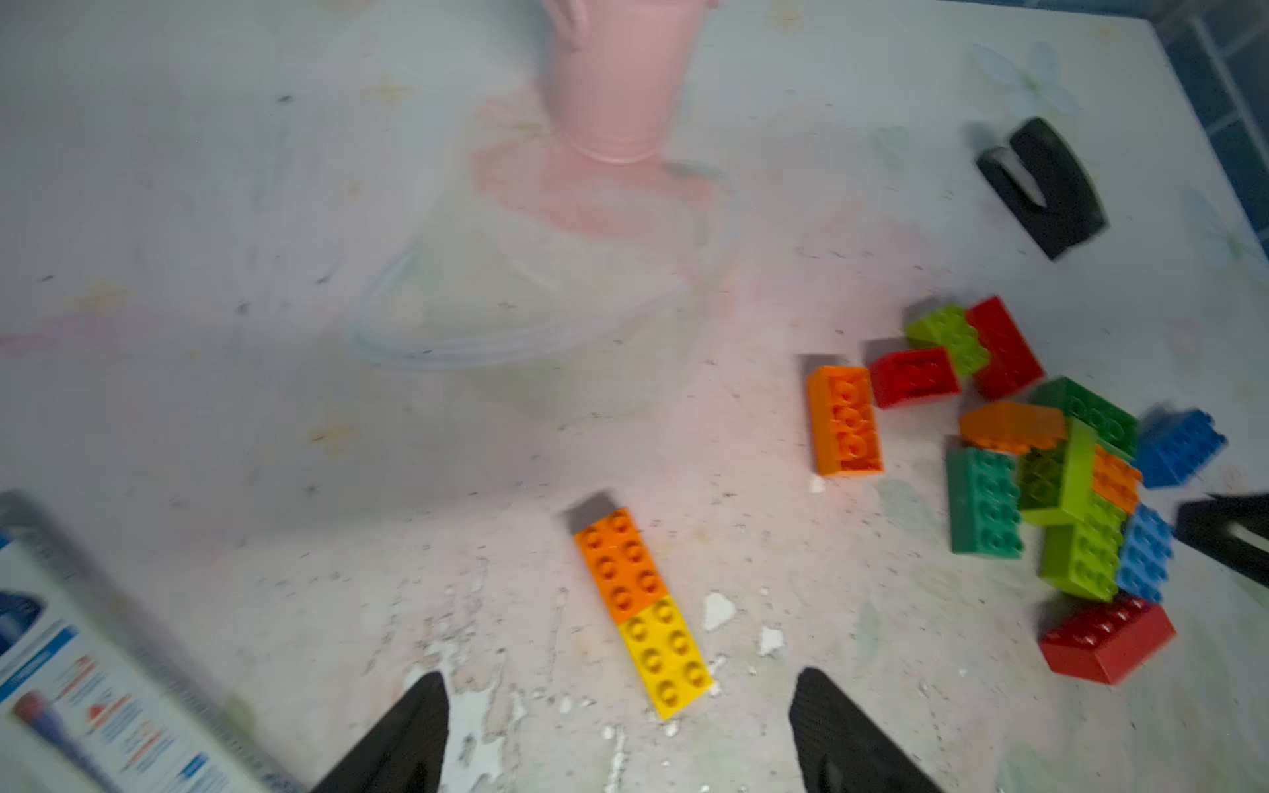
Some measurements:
(1) Can you estimate how wide the yellow lego brick actually is in m?
Solution: Around 0.031 m, I'd say.
(2) wondering how long the black stapler is
In m, please.
Solution: Probably 0.097 m.
(3) I'm trying to figure out if the black stapler or the yellow lego brick is closer to the camera. Which?
Solution: Should be the yellow lego brick.
(4) distance from the black stapler seen at column 1046, row 182 to the yellow lego brick seen at column 667, row 657 in m?
Solution: Close to 0.436 m.
